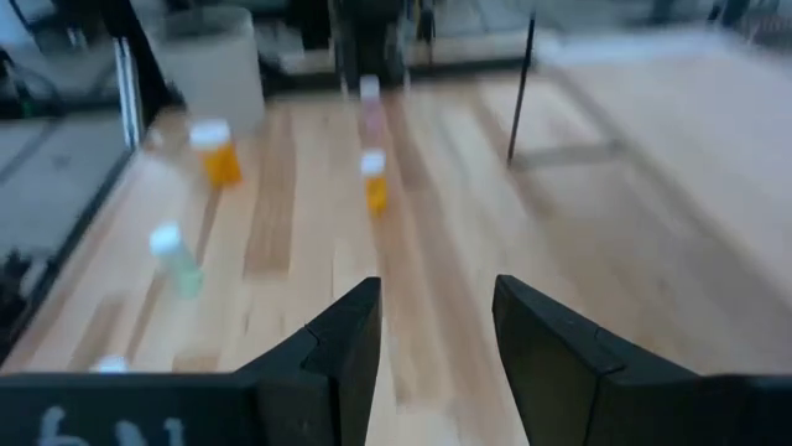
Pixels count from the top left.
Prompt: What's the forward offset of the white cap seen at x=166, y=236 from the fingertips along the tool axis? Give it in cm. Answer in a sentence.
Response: Moving straight along its axis, the tool tip reaches the level of the white cap seen at x=166, y=236 after 22.6 cm.

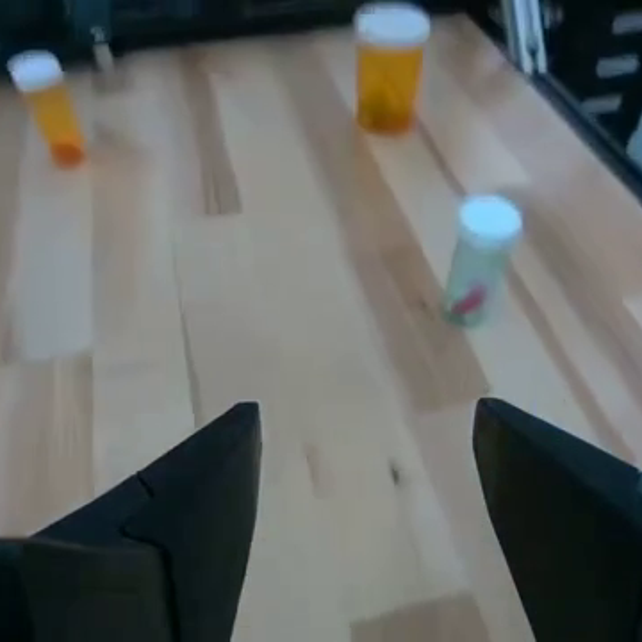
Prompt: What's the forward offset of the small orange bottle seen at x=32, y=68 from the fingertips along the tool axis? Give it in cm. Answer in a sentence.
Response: Moving straight along its axis, the tool tip reaches the level of the small orange bottle seen at x=32, y=68 after 25.9 cm.

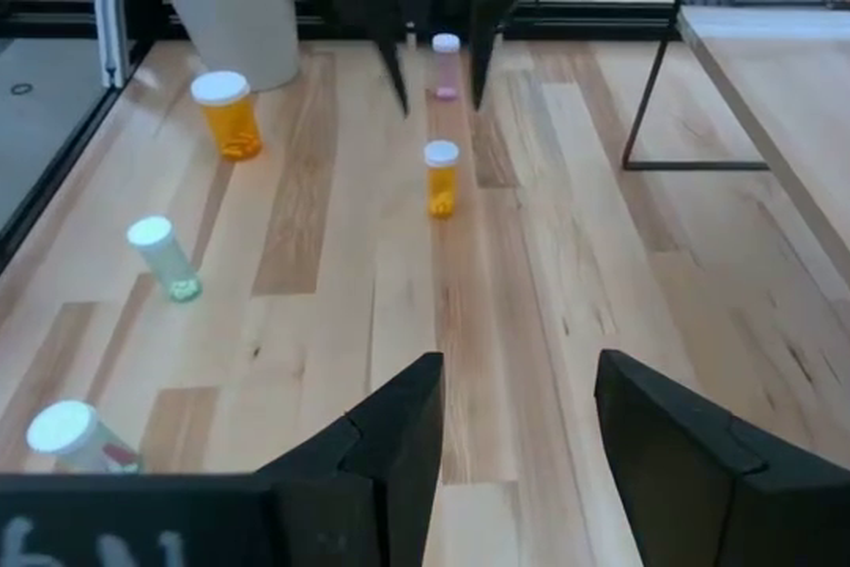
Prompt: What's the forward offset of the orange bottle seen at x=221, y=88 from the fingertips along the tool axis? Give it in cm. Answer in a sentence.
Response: Moving straight along its axis, the tool tip reaches the level of the orange bottle seen at x=221, y=88 after 36.4 cm.

